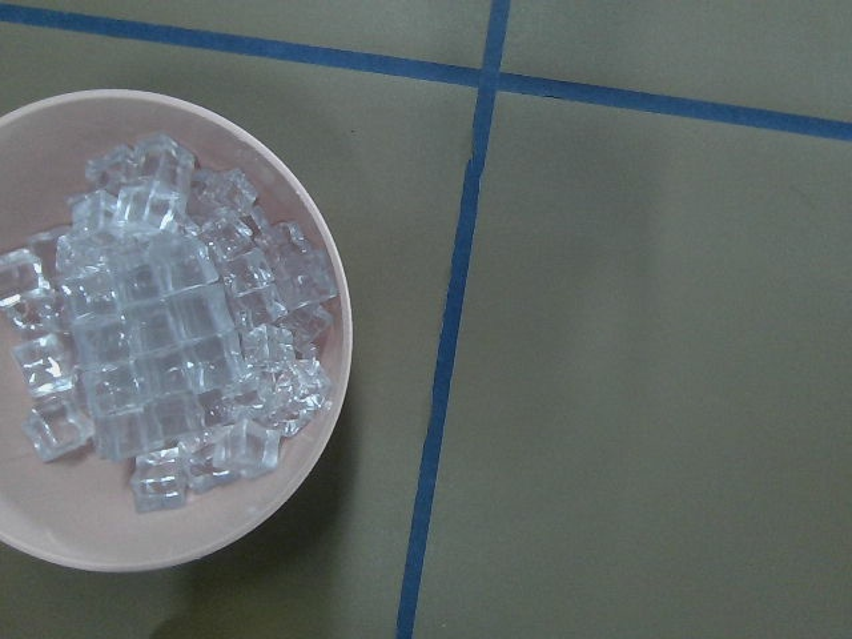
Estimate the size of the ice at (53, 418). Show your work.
True size: about 2.9 cm
Endpoints: (42, 400), (72, 450)
Size in the image = sqrt((72 - 42)^2 + (450 - 400)^2) = 58 px
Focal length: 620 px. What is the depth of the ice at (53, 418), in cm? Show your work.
Distance from the camera = focal length * true size / size in the image = 620 * 2.9 / 58 = 31.0 cm
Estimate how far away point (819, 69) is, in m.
0.340
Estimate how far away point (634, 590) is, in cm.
35.2
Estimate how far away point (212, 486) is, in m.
0.312
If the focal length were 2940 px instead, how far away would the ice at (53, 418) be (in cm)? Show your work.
Distance from the camera = focal length * true size / size in the image = 2940 * 2.9 / 58 = 147.0 cm
